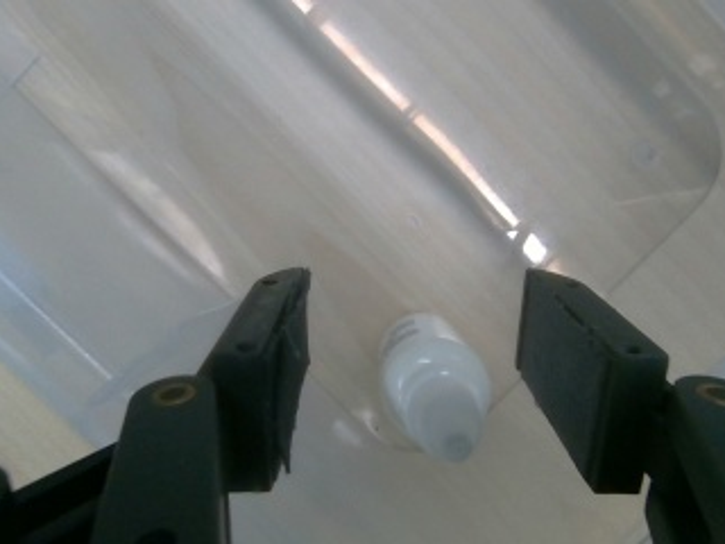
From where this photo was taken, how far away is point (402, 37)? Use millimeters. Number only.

181

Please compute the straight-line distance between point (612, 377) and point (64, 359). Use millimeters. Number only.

194

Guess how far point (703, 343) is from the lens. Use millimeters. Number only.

189

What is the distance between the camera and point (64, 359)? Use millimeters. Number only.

191

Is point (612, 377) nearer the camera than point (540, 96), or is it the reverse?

point (612, 377)

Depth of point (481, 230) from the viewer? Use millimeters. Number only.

186

